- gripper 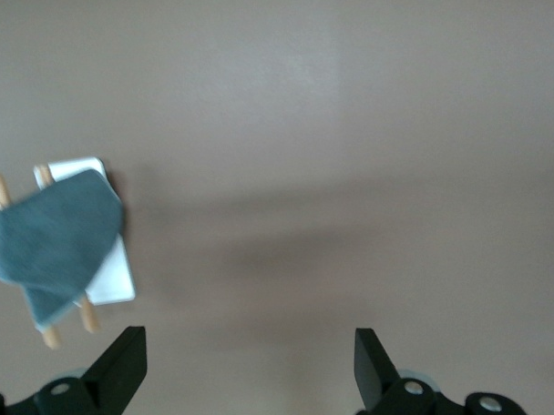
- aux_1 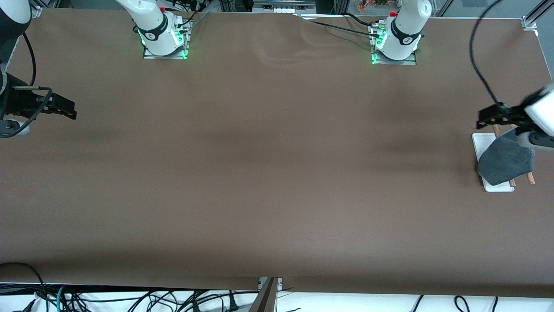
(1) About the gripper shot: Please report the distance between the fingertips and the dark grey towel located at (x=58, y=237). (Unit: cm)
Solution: About 42.2 cm.
